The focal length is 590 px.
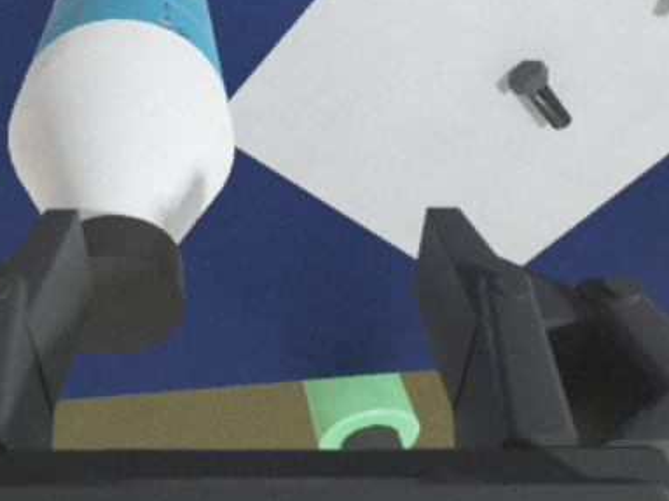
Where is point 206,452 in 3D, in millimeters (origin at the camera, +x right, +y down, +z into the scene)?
(-14, 21, 63)

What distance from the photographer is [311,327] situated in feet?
1.520

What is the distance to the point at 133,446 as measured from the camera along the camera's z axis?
6.729 ft

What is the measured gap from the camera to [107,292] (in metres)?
0.119

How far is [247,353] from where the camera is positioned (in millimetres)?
467

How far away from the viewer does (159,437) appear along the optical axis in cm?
205.0

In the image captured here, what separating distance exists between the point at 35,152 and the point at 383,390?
17.41 inches

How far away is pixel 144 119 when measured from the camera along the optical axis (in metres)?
0.140

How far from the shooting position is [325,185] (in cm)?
37.3

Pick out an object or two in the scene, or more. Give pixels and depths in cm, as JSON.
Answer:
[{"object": "bolt", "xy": [535, 86], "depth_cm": 33.8}, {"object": "bottle", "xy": [126, 124], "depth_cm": 13.7}]

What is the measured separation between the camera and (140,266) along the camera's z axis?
0.116m

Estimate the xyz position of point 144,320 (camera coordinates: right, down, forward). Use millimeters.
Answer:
(-42, 15, 127)
